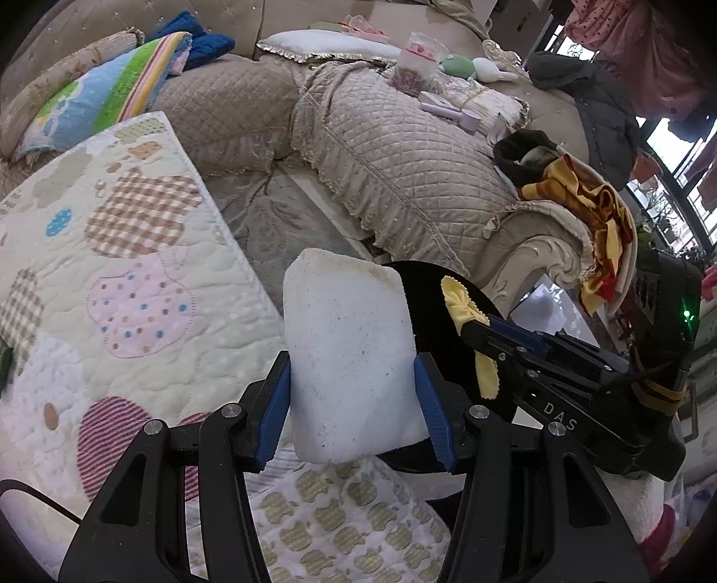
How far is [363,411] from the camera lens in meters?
0.099

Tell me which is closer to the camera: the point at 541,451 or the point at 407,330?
the point at 541,451

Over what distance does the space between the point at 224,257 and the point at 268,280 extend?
0.571 meters

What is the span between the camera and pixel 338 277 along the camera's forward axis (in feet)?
0.378

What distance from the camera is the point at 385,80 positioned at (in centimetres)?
85.5

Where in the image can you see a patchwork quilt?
[135,251]

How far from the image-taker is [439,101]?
2.438 feet

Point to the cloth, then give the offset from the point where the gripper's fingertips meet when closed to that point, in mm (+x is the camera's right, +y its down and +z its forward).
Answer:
(462, 310), offset (74, -23, 50)

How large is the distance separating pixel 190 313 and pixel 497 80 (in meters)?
1.323

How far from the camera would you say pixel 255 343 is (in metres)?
0.174

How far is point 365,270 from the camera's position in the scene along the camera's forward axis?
125 mm

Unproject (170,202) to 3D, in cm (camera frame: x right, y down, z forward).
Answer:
(-17.2, -8.5, 20.7)

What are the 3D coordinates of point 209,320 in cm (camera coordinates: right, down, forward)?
(-9.9, 1.9, 17.0)

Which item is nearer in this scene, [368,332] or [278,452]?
[368,332]

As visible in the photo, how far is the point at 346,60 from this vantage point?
2.846 ft

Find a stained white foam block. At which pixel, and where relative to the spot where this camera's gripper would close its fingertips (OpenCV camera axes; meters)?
(350,354), offset (-0.002, -0.011, -0.026)

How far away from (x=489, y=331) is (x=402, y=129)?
677 millimetres

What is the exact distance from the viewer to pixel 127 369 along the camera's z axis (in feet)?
0.435

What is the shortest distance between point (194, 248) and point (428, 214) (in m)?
0.570

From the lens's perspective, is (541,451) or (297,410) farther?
(297,410)
